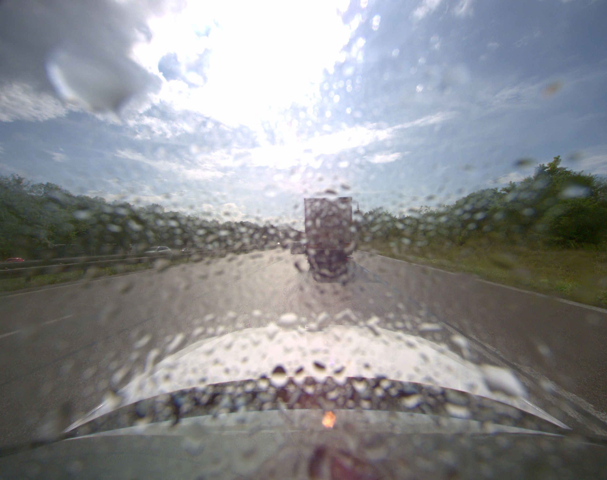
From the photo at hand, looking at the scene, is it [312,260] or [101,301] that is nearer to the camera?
[101,301]

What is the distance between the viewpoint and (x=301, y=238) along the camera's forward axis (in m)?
12.1

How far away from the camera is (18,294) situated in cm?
759

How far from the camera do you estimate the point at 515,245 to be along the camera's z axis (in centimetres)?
1591

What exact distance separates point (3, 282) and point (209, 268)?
7.37 metres

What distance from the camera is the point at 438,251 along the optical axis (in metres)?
23.8

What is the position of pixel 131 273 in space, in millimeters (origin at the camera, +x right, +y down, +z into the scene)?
(-9285, 1814, 11963)

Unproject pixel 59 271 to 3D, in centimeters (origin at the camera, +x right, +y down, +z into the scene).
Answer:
(-1004, 133, 917)

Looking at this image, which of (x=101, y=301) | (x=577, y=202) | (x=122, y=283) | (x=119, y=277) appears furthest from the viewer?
(x=577, y=202)

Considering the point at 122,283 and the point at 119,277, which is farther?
the point at 119,277

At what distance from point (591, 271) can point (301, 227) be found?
42.1 feet

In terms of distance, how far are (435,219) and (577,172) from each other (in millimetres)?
16336

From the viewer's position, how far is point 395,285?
24.9 feet

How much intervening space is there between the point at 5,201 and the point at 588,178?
59.1m

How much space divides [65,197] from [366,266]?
284 ft

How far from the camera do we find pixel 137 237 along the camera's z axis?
48.3 m

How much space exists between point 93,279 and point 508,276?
659 inches

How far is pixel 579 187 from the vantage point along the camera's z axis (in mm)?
14333

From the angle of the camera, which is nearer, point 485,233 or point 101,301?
point 101,301

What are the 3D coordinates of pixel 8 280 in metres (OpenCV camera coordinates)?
(-11.56, 1.59, 8.77)

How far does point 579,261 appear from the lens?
11003mm

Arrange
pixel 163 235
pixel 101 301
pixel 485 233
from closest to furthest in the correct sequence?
pixel 101 301 → pixel 485 233 → pixel 163 235

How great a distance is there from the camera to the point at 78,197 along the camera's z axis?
65.1m
